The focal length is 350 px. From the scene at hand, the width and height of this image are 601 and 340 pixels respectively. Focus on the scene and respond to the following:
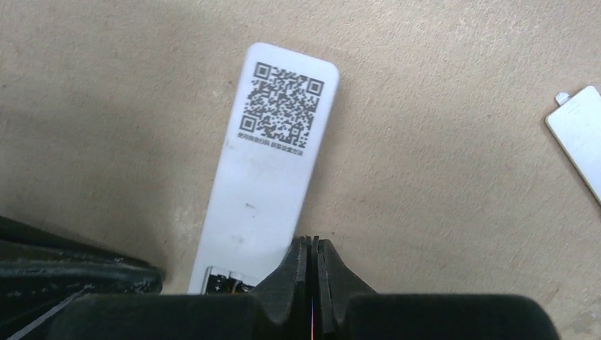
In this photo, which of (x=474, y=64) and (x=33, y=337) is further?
(x=474, y=64)

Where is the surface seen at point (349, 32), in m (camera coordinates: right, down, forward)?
(0.020, -0.056, 0.145)

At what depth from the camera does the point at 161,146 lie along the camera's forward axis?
0.504 ft

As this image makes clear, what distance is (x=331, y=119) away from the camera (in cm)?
15.0

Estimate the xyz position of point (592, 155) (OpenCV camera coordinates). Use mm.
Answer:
(128, -7, 146)

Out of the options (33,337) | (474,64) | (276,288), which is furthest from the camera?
(474,64)

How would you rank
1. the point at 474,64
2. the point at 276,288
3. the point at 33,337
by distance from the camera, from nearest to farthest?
the point at 276,288, the point at 33,337, the point at 474,64

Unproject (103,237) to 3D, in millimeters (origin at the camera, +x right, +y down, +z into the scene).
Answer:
(-89, 30, 160)

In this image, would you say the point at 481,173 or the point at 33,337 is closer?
the point at 33,337

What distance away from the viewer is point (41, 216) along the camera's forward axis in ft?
0.523

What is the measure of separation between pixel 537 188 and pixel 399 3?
10.2 centimetres

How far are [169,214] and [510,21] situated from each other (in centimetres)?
16.8

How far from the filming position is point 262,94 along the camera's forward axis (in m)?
0.128

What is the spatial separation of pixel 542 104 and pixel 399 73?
0.064m

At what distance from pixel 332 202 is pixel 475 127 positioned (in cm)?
7.0

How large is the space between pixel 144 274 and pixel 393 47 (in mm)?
139

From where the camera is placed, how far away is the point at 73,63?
150 millimetres

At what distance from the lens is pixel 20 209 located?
0.522 ft

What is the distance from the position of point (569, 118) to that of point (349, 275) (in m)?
0.124

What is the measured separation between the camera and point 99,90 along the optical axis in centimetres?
15.1

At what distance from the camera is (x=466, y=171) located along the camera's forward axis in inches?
5.97

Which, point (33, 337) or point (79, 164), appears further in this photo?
point (79, 164)

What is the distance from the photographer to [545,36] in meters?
0.143
